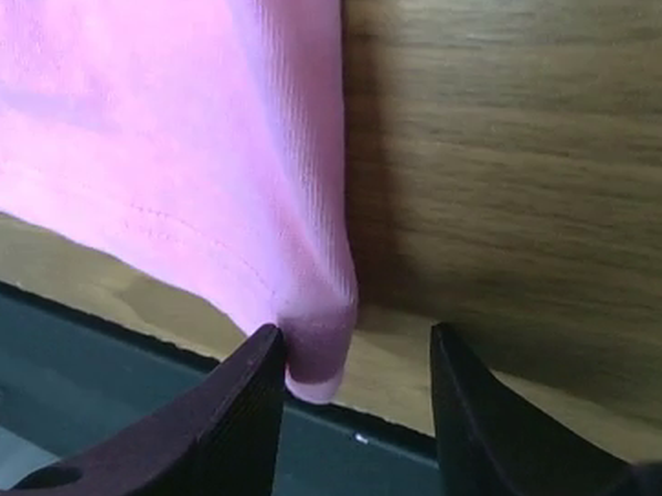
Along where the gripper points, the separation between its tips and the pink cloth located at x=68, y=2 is 4.4 centimetres.
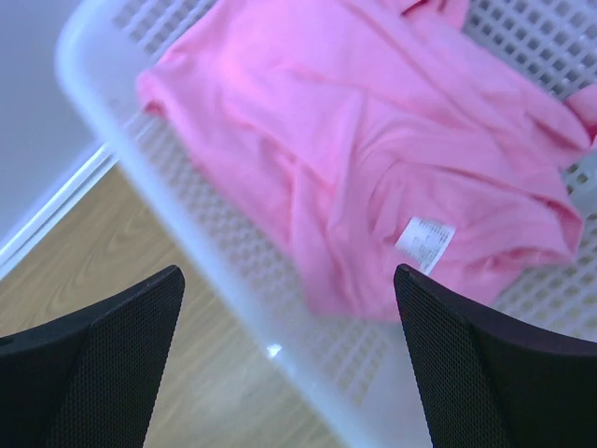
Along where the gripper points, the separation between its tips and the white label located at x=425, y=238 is 7.0 centimetres.
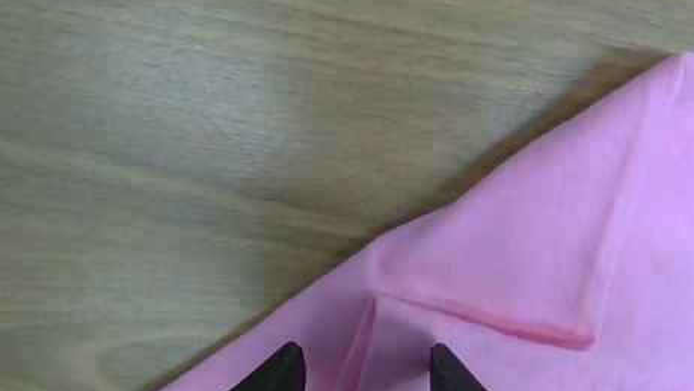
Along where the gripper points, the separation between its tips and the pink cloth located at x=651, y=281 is 2.6 centimetres.
